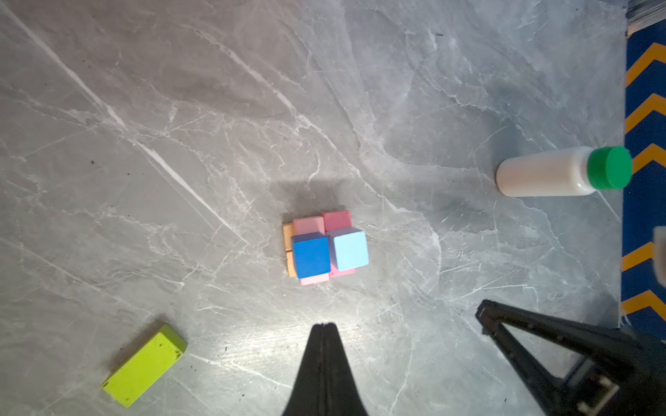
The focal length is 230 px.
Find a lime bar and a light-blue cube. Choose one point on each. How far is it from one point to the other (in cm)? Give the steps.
Lime bar: pixel (128, 383), depth ≈ 20.7 cm
Light-blue cube: pixel (348, 244), depth ≈ 20.6 cm
Difference in the image plane ≈ 22.6 cm
Depth difference = 20.7 - 20.6 = 0.1 cm
Distance = sqrt(difference in the image plane^2 + depth difference^2) = sqrt(22.6^2 + 0.1^2) = 22.6 cm
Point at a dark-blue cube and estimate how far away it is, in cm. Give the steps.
Location: (308, 246)
Edges: (294, 257), (329, 252)
Span in pixels = sqrt((329 - 294)^2 + (257 - 252)^2) = 35 px
Actual span ≈ 3.0 cm
Distance from the camera = focal length * actual span / span in pixels = 230 * 3.0 / 35 = 19.7 cm
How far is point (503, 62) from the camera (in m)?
0.323
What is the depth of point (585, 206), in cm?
37.3
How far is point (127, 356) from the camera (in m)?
0.219
